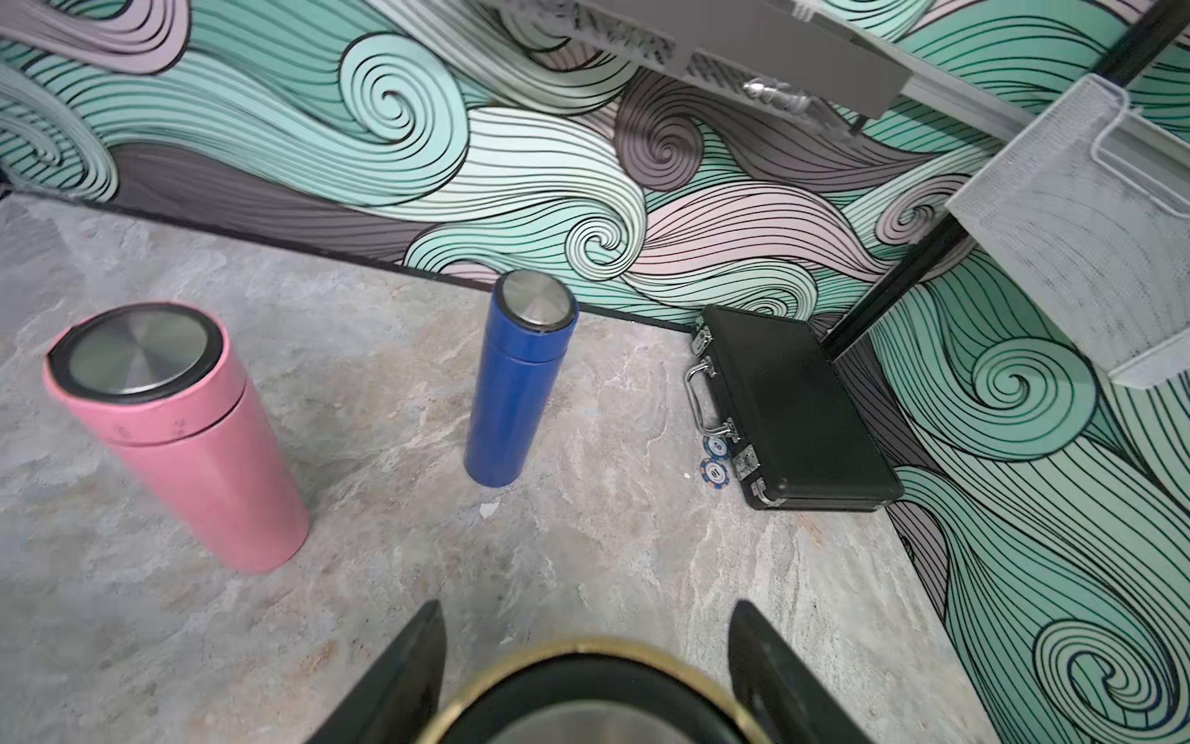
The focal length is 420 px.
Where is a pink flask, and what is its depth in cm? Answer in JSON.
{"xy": [146, 373], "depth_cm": 19.0}
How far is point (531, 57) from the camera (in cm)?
45.4
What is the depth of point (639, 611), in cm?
41.2
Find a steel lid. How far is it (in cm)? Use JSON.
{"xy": [535, 298], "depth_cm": 29.6}
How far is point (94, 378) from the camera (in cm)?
18.2
